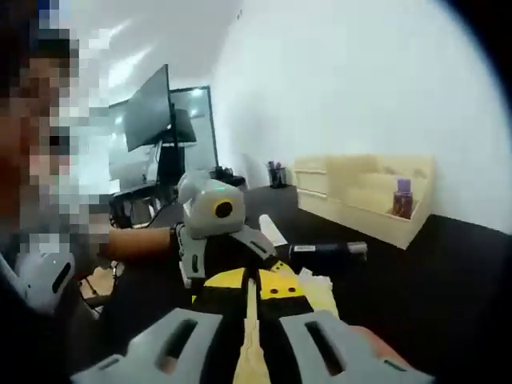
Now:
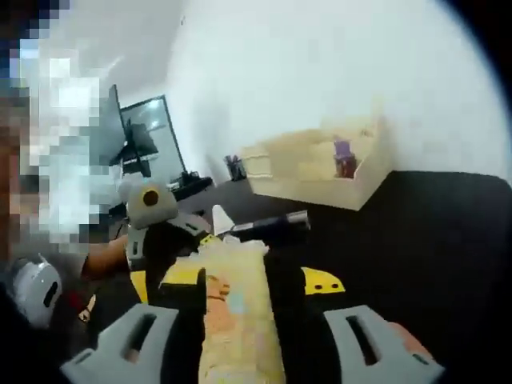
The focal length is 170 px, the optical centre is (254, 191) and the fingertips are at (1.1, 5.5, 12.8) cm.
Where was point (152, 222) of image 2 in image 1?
[213, 233]
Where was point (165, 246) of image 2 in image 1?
[221, 259]
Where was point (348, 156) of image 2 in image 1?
[407, 195]
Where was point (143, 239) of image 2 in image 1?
[203, 252]
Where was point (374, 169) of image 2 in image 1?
[422, 211]
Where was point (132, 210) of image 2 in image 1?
[196, 218]
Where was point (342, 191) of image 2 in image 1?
[394, 228]
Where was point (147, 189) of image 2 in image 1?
[222, 199]
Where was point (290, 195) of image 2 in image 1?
[337, 218]
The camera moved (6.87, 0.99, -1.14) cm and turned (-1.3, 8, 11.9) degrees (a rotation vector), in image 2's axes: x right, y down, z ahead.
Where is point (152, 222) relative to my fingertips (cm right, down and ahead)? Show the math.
In image 1: (213, 233)
Lens distortion: too large to triangulate
Depth: about 20.5 cm
Right of the camera: about -14.3 cm
Down from the camera: about 4.4 cm
From the fingertips = (right, down, depth) - fingertips = (-14.3, 4.4, 20.5) - (1.1, 5.5, 12.8) = (-15.4, -1.1, 7.7) cm
Between the fingers? no
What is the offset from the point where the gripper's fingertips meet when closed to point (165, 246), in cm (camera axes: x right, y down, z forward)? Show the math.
In image 1: (221, 259)
Lens distortion: too large to triangulate
Depth: about 21.7 cm
Right of the camera: about -13.1 cm
Down from the camera: about 8.1 cm
From the fingertips = (right, down, depth) - fingertips = (-13.1, 8.1, 21.7) - (1.1, 5.5, 12.8) = (-14.2, 2.6, 8.9) cm
Between the fingers? no
